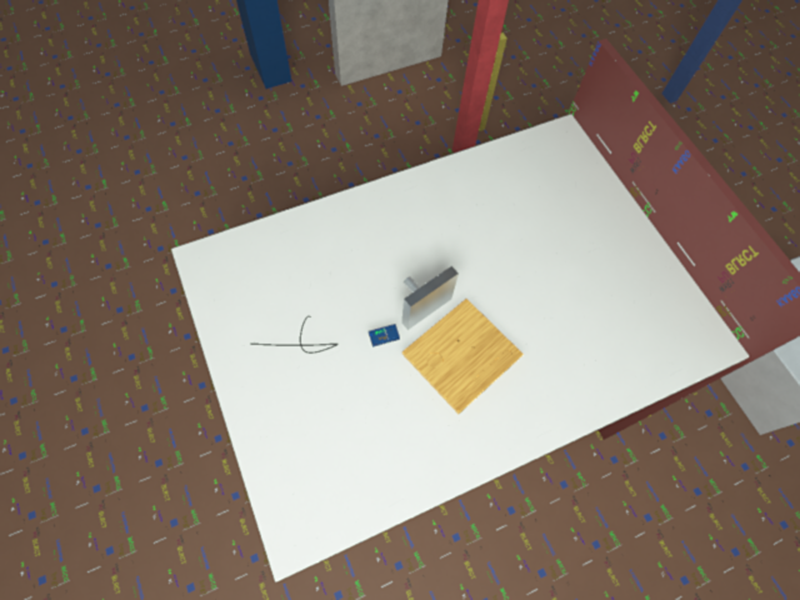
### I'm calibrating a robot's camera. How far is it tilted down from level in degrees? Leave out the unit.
65

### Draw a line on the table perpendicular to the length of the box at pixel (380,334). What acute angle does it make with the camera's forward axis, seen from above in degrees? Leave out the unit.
17

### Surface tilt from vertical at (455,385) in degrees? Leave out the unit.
90

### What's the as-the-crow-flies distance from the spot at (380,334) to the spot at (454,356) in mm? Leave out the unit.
154

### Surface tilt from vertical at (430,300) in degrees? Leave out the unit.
1

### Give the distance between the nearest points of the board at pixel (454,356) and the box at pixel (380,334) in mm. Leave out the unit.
25

